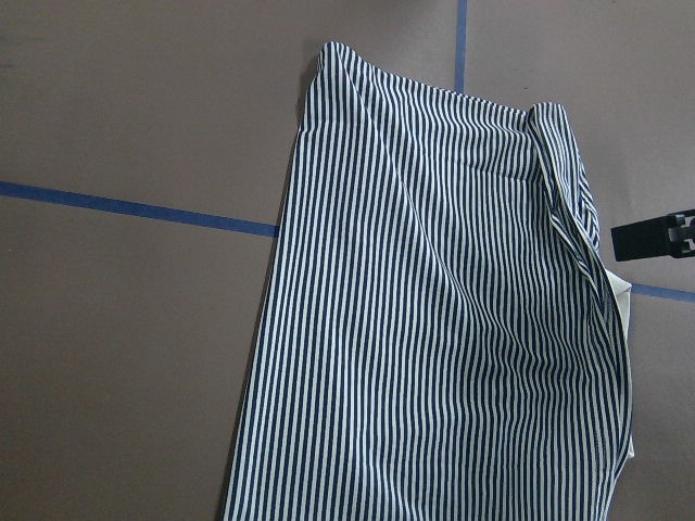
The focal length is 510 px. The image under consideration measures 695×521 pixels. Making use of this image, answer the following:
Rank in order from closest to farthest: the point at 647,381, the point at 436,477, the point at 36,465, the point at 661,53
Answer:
the point at 36,465
the point at 436,477
the point at 647,381
the point at 661,53

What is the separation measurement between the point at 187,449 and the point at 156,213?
176 millimetres

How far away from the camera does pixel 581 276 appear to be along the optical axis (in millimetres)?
467

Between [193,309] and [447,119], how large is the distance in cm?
28.2

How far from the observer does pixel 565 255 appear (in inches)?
18.50

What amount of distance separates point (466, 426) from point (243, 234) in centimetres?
24.0

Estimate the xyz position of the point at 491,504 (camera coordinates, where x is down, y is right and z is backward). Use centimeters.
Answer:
(19.7, 11.7, -41.2)

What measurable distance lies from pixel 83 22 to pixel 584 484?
1.829 ft

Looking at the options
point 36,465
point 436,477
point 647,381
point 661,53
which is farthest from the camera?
point 661,53

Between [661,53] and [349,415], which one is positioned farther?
[661,53]

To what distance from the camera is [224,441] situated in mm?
369

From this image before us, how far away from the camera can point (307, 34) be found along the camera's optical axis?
17.64 inches

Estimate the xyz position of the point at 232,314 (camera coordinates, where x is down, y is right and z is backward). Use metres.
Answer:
(0.039, -0.088, -0.386)

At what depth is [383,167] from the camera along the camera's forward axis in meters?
0.436

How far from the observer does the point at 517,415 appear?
0.430 meters

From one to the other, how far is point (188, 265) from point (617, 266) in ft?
1.325

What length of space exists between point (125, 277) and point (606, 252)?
438 millimetres

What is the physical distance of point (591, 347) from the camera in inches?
17.99

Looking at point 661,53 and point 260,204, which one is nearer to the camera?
point 260,204

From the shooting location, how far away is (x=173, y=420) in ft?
1.186

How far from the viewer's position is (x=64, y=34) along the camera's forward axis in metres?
0.388

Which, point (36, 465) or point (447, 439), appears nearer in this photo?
point (36, 465)

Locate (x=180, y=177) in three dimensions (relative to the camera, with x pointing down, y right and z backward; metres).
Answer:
(-0.067, -0.130, -0.394)
